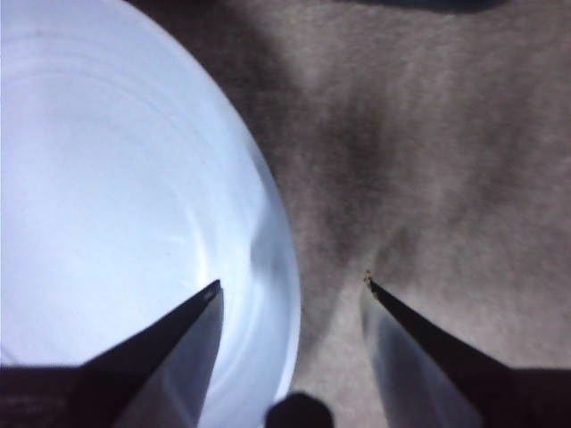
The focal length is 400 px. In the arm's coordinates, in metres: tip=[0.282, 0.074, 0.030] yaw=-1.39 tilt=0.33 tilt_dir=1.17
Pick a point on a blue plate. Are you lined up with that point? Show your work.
Blue plate: at (107, 178)
Where the gripper would land: (301, 301)
Offset right in the picture ≈ -0.077 m
Offset up in the picture ≈ 0.035 m
Picture right, in the arm's axes = (cos(yaw), sin(yaw)) = (cos(-1.39), sin(-1.39)) = (0.180, -0.984)
Picture up, in the arm's axes = (-sin(yaw), cos(yaw)) = (0.984, 0.180)
Move = offset right * picture right + offset up * picture up = -0.077 * (0.180, -0.984) + 0.035 * (0.984, 0.180) = (0.021, 0.082) m
New position = tip + move = (0.282, 0.074) + (0.021, 0.082) = (0.303, 0.156) m
Distance to move = sqrt(0.021^2 + 0.082^2) = 0.085 m
Lined up (within 0.02 m)? 0.085 >= 0.02, so no
